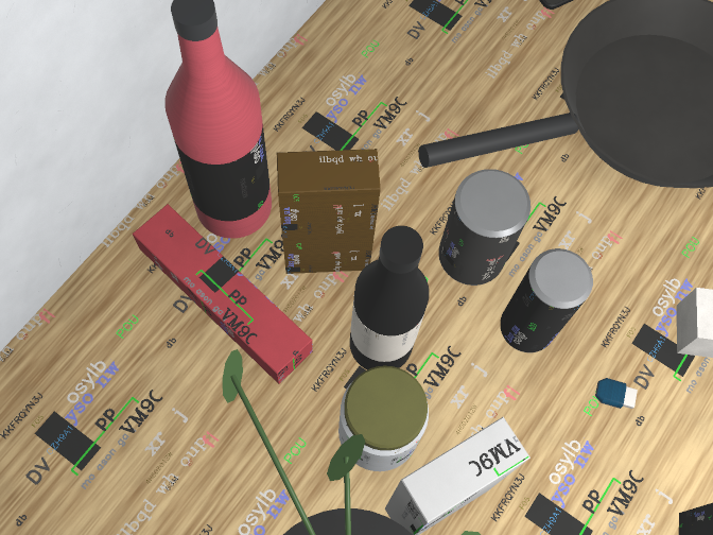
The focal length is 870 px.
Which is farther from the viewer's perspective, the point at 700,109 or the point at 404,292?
the point at 700,109

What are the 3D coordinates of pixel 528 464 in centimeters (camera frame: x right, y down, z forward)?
(15.6, 17.8, 78.6)

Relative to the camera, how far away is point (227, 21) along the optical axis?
0.810m

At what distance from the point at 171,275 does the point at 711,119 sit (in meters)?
0.588

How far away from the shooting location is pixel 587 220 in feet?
2.890

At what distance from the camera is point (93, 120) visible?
716 millimetres

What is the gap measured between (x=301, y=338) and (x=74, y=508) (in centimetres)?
24.6

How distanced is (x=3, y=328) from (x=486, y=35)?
58.5cm

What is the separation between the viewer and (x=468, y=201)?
29.41 inches

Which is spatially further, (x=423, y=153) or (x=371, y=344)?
(x=423, y=153)

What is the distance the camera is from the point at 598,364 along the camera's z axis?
82.4 centimetres

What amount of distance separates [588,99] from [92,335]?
1.852 ft

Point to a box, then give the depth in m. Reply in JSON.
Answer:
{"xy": [224, 293], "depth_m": 0.796}

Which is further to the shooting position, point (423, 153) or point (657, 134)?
point (657, 134)

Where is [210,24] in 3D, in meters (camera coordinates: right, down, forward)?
(-0.100, -0.166, 0.597)

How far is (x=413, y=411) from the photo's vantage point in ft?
2.277

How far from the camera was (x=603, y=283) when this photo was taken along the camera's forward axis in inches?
33.66

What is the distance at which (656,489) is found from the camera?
78.1 cm

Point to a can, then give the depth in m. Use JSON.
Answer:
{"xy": [545, 299], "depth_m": 0.705}
